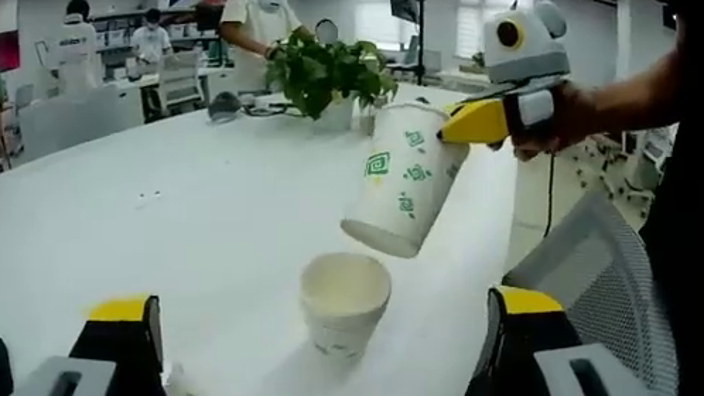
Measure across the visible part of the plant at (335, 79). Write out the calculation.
Physical size ≈ 39.3 cm
Endpoints: (268, 73), (396, 86)
Apparent size = √((396 - 268)² + (86 - 73)²) = 129 px
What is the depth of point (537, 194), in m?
2.050
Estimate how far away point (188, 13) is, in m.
4.807
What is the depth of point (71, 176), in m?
0.600
